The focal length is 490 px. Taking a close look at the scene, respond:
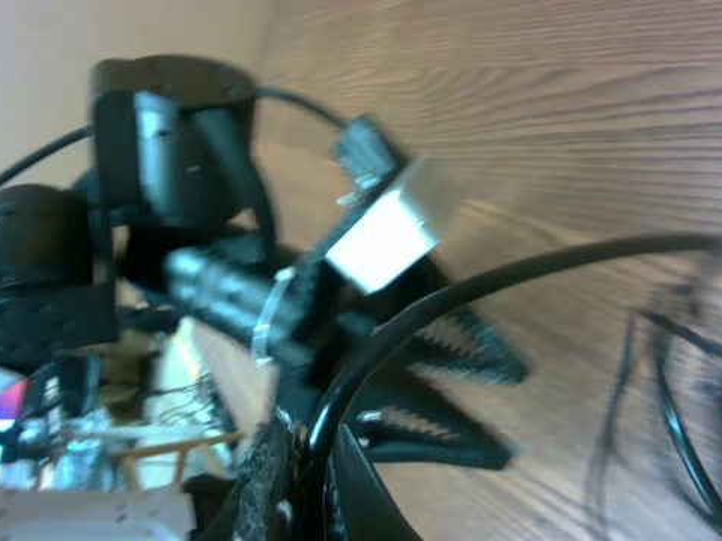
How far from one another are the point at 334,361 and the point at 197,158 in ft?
0.32

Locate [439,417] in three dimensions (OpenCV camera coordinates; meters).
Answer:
(0.030, 0.057, 0.193)

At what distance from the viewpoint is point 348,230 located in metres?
0.18

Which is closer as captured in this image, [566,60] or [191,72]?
[191,72]

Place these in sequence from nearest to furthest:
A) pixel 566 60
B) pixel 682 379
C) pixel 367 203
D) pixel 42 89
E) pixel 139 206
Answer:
pixel 367 203
pixel 139 206
pixel 682 379
pixel 566 60
pixel 42 89

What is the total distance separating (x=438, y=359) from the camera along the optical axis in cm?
25.4

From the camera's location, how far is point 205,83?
7.48 inches

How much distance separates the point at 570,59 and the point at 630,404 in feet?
0.87

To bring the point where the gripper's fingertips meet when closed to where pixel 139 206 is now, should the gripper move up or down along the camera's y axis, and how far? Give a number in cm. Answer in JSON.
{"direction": "up", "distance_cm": 6.2}

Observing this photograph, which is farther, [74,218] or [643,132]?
[643,132]

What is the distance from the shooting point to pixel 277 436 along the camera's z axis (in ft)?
0.27

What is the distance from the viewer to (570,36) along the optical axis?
15.78 inches

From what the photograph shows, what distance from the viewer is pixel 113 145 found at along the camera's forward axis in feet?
0.59

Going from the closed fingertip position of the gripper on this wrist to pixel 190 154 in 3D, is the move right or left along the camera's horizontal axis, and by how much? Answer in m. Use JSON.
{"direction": "left", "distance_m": 0.060}

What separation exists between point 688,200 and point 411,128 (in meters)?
0.29

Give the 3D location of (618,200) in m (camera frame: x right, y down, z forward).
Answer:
(0.177, -0.048, 0.349)

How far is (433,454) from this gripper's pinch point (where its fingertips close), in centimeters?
12.9

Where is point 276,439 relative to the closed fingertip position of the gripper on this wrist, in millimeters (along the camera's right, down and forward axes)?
(-7, -6, -14)

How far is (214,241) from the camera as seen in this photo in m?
0.23

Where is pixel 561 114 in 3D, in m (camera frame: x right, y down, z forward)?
(0.157, -0.122, 0.394)

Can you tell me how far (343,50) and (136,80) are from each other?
56.0cm

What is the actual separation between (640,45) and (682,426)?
25.5 cm

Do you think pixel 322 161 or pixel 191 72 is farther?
pixel 322 161

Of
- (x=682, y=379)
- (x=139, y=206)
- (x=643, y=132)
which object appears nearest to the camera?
(x=139, y=206)

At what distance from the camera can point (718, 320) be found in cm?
29.3

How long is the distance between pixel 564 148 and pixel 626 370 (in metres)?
0.17

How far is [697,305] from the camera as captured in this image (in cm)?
30.2
